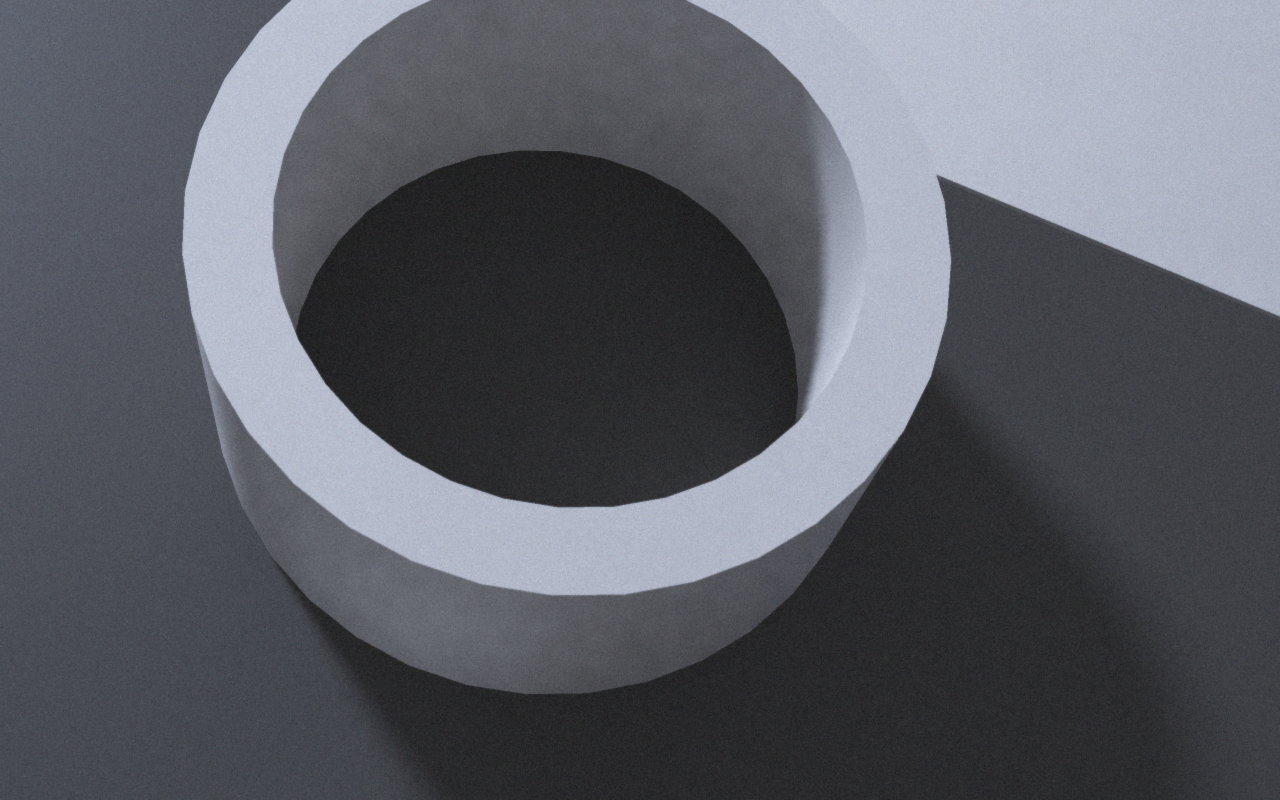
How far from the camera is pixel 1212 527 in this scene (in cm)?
30.1

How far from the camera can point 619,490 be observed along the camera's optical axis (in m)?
0.29

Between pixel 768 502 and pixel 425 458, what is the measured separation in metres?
0.07

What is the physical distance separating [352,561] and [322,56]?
66 mm

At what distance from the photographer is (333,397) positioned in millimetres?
242

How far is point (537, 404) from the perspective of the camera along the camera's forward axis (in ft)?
0.97

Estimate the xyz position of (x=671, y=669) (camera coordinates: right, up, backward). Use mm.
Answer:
(4, -38, -281)

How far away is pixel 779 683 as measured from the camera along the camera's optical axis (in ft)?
0.93

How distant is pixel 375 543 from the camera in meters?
0.24

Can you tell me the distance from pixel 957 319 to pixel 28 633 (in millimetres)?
145

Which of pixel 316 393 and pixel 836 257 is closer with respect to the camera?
pixel 316 393

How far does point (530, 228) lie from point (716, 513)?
0.08 meters

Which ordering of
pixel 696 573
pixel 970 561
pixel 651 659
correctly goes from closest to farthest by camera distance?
1. pixel 696 573
2. pixel 651 659
3. pixel 970 561

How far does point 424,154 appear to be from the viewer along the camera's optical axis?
0.993 ft

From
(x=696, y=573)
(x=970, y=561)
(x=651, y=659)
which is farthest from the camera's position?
(x=970, y=561)

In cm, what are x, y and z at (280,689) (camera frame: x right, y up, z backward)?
(-5.0, -4.0, -27.6)

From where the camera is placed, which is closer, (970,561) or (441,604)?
(441,604)

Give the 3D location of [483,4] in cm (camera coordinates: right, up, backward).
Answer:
(-2.1, 5.4, -27.2)

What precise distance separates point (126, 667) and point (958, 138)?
0.91 m

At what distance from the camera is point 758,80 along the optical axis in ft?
0.90

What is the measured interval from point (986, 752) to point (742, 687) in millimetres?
36

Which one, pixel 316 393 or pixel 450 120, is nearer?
pixel 316 393

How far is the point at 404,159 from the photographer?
30.0 centimetres
